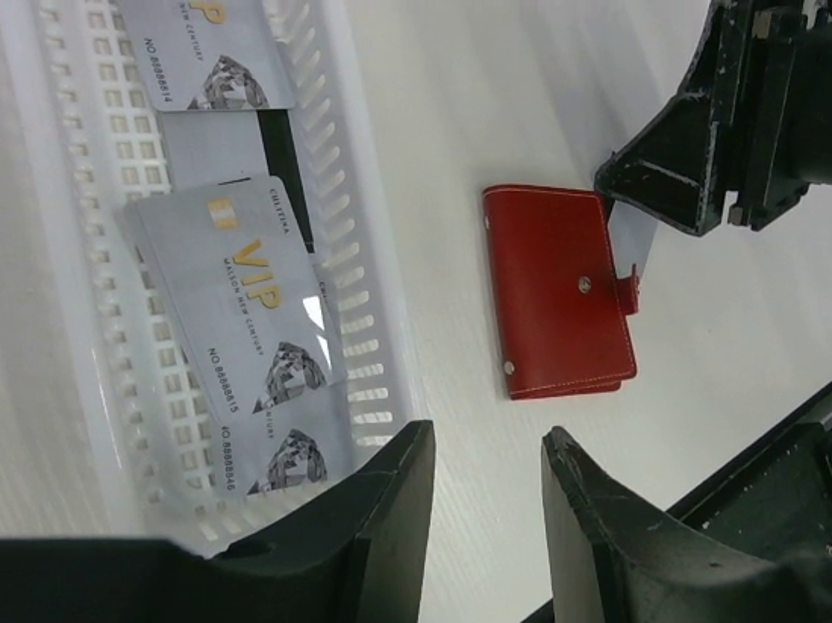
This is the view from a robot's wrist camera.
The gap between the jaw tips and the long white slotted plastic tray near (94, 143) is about eighteen centimetres.
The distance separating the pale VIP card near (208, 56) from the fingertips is nineteen centimetres.
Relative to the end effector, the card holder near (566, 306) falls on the right.
